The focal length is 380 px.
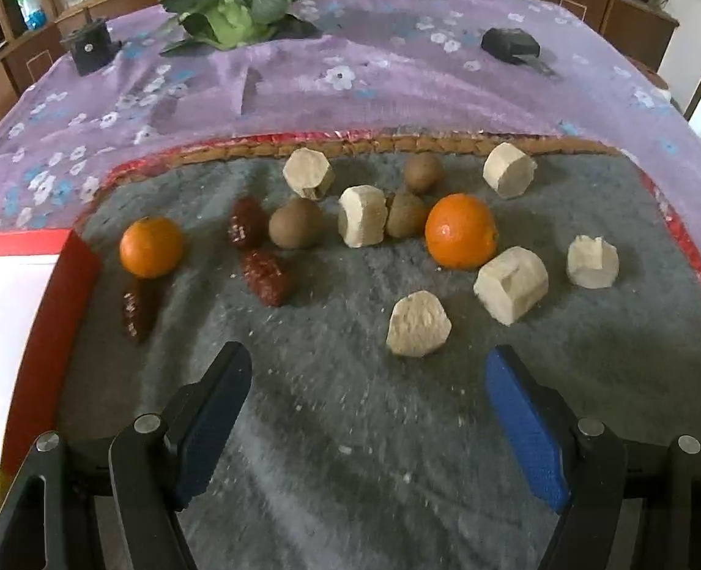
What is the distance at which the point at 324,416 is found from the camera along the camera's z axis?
14.0 cm

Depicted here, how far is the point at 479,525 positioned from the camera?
115 millimetres

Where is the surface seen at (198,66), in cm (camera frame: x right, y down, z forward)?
(-15.4, -21.2, 30.6)

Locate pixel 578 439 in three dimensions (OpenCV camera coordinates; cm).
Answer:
(4.9, 3.5, 6.7)

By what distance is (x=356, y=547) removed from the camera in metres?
0.11

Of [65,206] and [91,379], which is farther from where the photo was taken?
[65,206]

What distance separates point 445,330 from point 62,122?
1.332 feet

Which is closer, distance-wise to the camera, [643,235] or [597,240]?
[597,240]

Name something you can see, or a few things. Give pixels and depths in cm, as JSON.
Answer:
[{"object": "purple-clothed worktop", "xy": [372, 60], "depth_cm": 26.8}, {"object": "grey mat", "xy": [348, 409], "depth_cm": 14.2}, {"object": "pale chunk", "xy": [419, 324], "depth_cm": 14.6}]

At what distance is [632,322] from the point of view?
6.09 inches

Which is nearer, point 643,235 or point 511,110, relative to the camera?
point 643,235

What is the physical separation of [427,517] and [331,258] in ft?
0.40

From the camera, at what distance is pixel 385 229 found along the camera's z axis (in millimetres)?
176

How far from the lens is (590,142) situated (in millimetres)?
211

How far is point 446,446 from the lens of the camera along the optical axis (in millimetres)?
133

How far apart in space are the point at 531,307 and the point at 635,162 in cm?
18.5

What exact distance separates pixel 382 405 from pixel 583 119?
28.2cm

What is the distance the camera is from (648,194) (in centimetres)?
19.2
